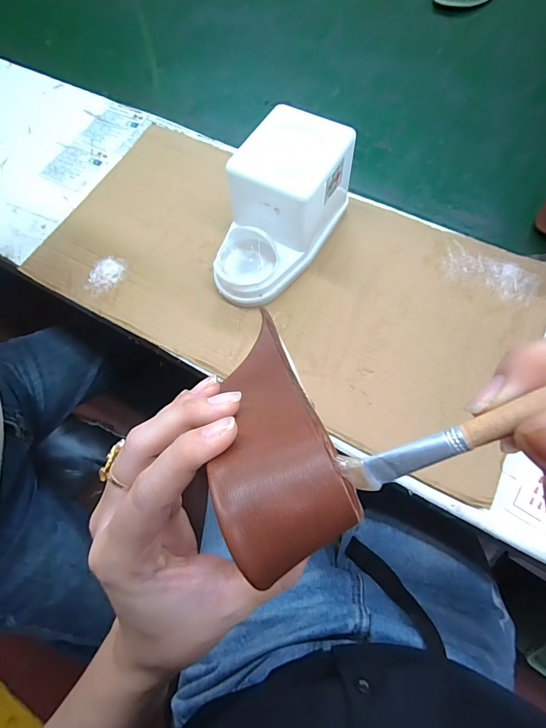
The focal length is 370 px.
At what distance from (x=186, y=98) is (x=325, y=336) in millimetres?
462

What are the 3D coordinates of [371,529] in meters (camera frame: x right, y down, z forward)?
(0.127, 0.213, 0.480)

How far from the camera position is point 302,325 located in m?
0.41

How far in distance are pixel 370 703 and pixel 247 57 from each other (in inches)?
32.64

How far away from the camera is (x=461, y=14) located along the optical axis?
2.148ft

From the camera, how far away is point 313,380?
38.6 cm

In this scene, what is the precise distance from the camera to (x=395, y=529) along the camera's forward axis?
466mm

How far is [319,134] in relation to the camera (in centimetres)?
37.7

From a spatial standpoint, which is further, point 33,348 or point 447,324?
point 33,348

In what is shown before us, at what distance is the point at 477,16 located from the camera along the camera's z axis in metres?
0.65

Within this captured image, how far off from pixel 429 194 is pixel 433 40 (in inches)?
13.27

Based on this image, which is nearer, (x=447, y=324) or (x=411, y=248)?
(x=447, y=324)

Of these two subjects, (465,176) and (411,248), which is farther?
(465,176)

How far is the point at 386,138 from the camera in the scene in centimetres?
54.5

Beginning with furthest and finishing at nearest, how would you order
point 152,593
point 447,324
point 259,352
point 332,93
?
point 332,93, point 447,324, point 259,352, point 152,593

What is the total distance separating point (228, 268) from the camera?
16.12 inches

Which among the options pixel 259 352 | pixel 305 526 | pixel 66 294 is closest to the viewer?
pixel 305 526

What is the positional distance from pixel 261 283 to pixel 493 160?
1.322 feet

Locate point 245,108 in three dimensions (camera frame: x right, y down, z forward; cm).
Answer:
(-4.1, -39.0, 57.0)

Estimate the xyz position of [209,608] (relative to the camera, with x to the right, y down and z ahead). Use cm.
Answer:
(-2.7, 10.6, 16.2)

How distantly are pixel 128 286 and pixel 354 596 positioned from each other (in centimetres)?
43.5

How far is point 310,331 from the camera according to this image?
0.41 metres

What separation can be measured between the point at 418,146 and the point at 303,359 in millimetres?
380
